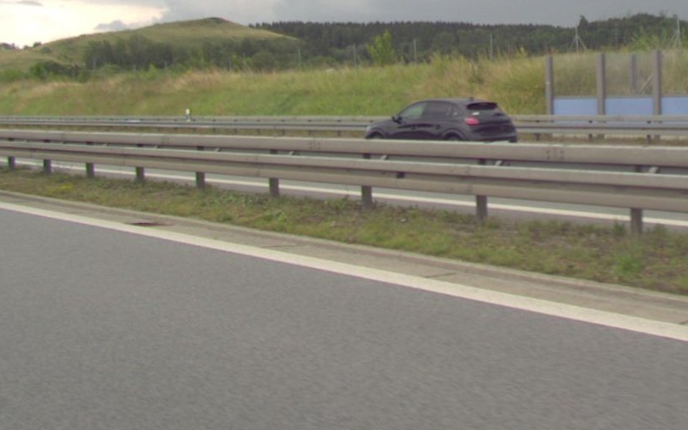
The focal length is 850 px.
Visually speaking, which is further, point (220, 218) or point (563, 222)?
point (220, 218)

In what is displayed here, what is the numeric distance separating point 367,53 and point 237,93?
889 centimetres

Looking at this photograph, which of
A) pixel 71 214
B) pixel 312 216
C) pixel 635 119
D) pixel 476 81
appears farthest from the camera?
pixel 476 81

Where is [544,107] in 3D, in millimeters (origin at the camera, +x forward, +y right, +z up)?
(28624, 6892, 3527)

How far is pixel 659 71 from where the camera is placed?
26549 mm

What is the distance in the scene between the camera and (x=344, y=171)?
1056cm

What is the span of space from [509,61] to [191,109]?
21914 millimetres

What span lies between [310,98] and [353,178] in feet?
102

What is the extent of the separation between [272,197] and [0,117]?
6511cm

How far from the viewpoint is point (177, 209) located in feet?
40.9

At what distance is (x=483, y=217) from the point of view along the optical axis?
9626 mm

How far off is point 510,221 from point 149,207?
595 cm

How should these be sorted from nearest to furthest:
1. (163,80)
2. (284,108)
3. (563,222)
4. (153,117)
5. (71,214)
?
(563,222) < (71,214) < (284,108) < (153,117) < (163,80)

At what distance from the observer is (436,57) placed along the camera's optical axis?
115 ft

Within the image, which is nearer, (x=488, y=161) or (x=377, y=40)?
(x=488, y=161)

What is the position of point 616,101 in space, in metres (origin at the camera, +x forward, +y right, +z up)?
(24.28, 8.08, 3.20)

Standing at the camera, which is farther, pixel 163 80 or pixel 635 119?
pixel 163 80

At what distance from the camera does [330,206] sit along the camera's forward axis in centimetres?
1140

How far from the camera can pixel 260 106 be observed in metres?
43.5

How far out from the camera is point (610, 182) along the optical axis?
7.40 meters

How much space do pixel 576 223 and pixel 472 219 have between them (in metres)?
1.21

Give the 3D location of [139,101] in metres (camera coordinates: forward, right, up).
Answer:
(54.96, -12.33, 6.87)

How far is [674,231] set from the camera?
7784 millimetres
